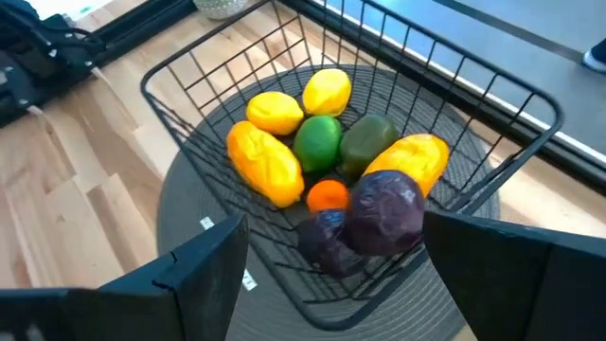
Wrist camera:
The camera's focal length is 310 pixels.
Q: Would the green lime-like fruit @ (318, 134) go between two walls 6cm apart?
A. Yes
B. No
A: A. Yes
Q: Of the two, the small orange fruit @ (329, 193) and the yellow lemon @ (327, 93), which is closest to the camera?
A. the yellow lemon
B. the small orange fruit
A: B. the small orange fruit
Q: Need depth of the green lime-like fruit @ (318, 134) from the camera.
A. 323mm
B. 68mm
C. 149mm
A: A. 323mm
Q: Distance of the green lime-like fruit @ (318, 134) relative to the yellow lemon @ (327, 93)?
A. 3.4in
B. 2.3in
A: B. 2.3in
